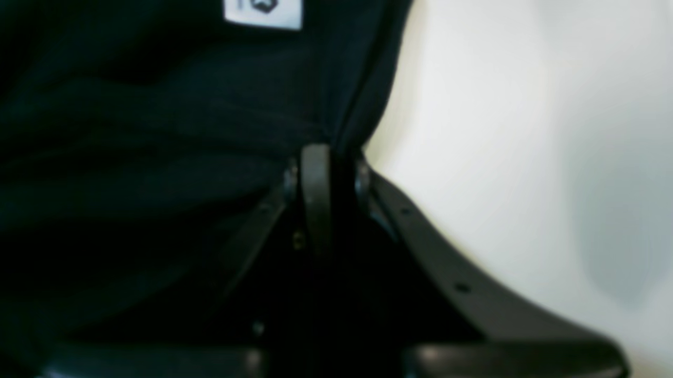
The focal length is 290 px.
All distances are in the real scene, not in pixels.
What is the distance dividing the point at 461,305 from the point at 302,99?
9.9cm

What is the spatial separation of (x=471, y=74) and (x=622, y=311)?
12.1 cm

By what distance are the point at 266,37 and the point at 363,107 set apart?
5.3cm

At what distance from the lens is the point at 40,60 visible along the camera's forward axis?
0.399ft

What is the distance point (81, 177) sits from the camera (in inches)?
4.56

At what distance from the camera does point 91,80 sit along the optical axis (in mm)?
121

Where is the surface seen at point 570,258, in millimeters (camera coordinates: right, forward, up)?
(99, 121, -29)

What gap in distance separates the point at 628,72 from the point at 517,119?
6.2cm

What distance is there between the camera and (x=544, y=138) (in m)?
0.124

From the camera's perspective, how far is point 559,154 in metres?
0.124

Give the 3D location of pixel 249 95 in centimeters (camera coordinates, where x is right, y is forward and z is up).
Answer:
(-3.7, 12.2, 4.0)

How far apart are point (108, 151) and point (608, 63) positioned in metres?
0.223

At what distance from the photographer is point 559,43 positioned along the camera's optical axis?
12.9 centimetres

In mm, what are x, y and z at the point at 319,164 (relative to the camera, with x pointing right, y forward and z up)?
(-6, 100, 9)

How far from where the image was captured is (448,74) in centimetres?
12.3

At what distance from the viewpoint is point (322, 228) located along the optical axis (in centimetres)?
10.0

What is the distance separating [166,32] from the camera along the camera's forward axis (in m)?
0.121

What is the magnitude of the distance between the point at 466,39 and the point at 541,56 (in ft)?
0.115
